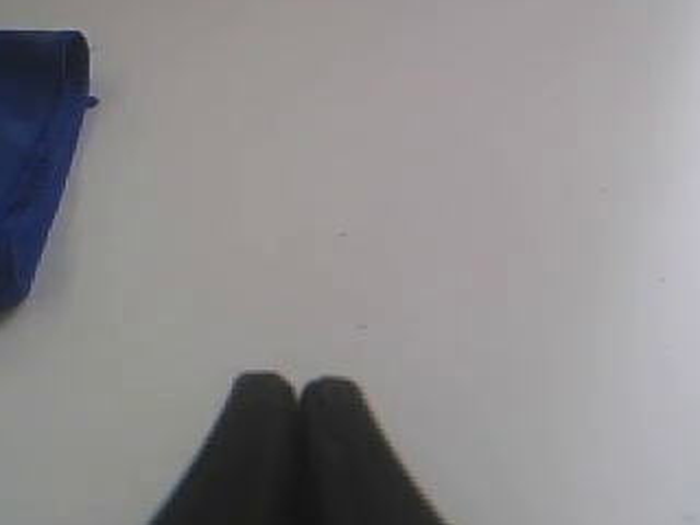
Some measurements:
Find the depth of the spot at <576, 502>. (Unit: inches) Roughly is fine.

12 in.

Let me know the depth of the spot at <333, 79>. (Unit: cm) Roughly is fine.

48 cm.

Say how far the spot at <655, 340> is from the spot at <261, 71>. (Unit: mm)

214 mm.

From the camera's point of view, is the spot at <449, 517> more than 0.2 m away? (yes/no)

Yes.

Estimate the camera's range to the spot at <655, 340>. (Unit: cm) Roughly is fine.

37 cm.

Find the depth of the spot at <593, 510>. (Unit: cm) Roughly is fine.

32 cm.

